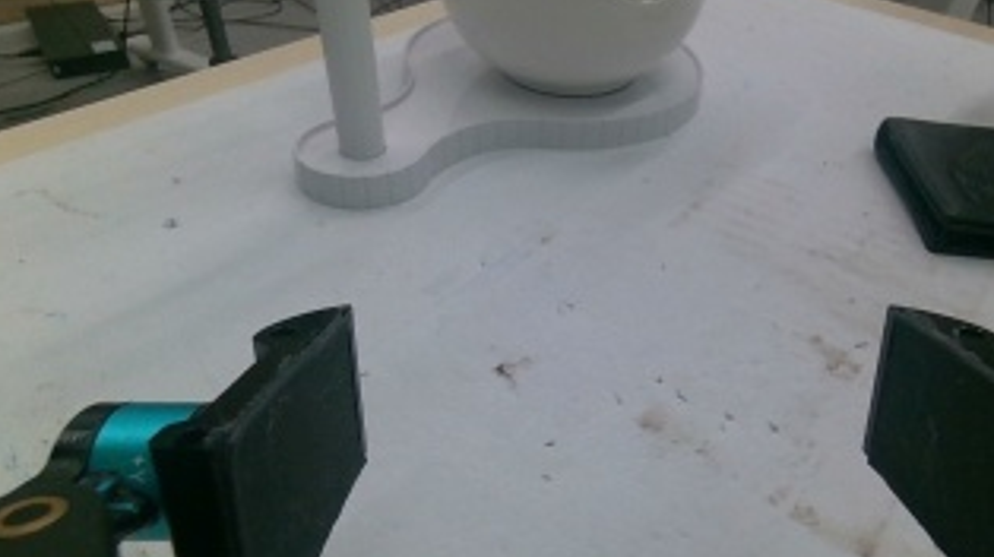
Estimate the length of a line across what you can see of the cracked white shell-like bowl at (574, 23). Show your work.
Real span ≈ 11.3 cm
Edges: (457, 26), (691, 26)
Span in pixels = 691 - 457 = 234 px
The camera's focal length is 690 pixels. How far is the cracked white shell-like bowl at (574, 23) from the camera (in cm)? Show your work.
Depth = focal length * real span / span in pixels = 690 * 11.3 / 234 = 33.3 cm
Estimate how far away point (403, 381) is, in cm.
22.1
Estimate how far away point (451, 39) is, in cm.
40.0
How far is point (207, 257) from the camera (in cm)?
25.9
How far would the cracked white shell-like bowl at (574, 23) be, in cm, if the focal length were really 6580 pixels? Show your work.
Depth = focal length * real span / span in pixels = 6580 * 11.3 / 234 = 317.8 cm
